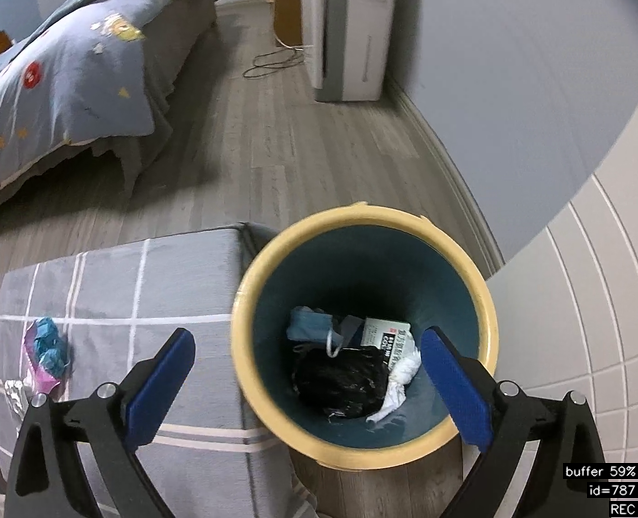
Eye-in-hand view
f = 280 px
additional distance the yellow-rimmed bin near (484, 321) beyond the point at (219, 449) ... 37 mm.
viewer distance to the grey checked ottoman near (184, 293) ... 282 mm.
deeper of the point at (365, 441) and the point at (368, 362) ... The point at (368, 362).
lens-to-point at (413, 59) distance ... 654 mm.
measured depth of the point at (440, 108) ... 611 mm.
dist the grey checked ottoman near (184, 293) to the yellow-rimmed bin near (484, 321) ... 322 mm.
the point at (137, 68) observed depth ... 408 mm.
